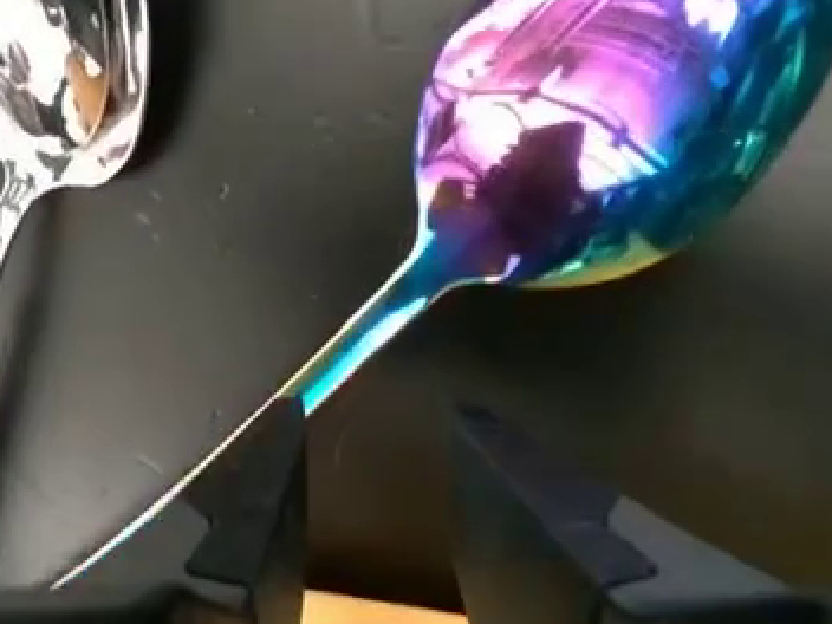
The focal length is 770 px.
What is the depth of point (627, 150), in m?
0.090
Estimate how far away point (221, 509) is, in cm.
6.9
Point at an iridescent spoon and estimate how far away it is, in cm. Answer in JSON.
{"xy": [637, 57], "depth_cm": 8.9}
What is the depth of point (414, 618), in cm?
14.2
